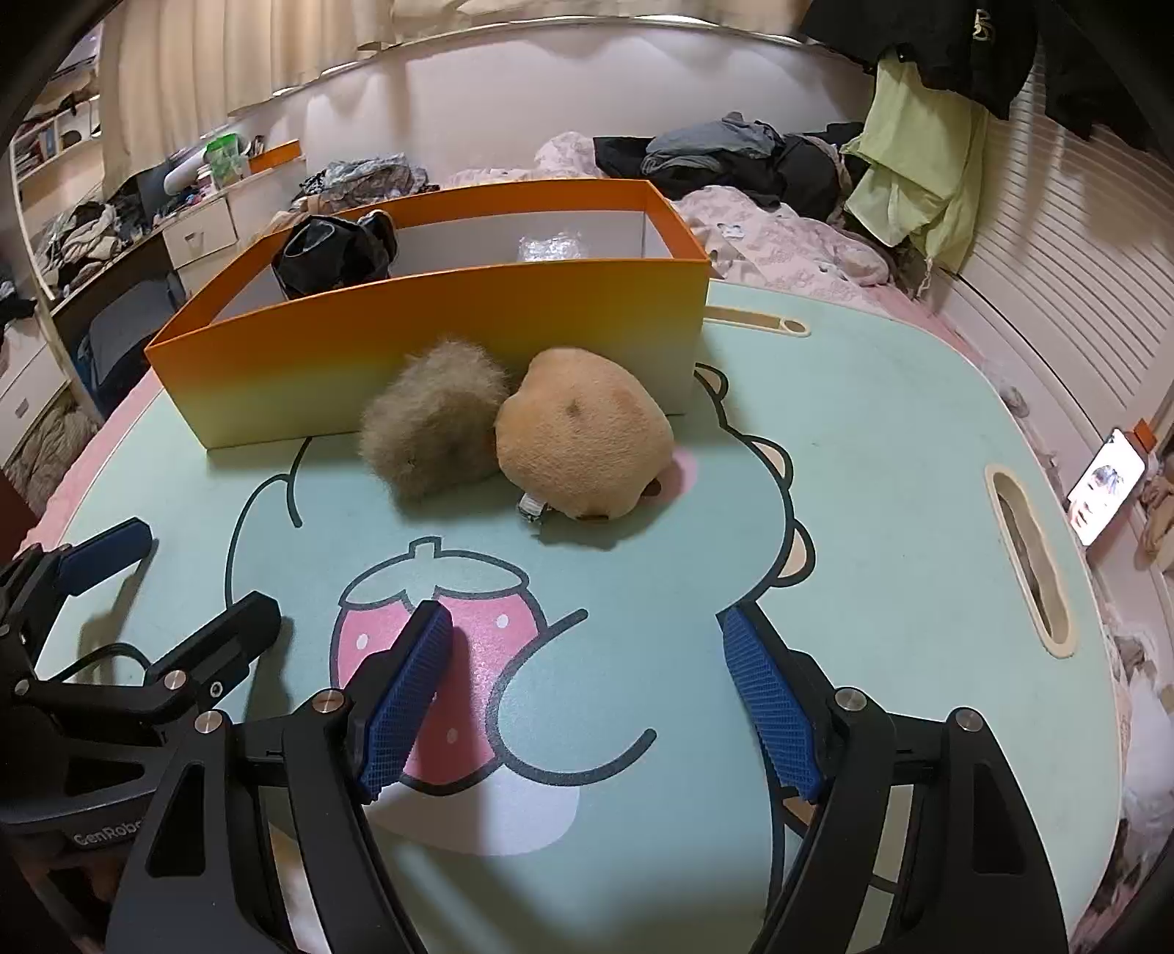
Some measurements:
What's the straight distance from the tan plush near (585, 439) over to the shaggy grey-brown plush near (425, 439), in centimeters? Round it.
5 centimeters
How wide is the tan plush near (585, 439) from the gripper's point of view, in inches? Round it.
2 inches
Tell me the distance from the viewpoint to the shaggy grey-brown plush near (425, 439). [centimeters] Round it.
13 centimeters
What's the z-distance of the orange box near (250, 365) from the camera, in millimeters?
137 millimeters
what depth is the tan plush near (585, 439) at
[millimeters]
124 millimeters
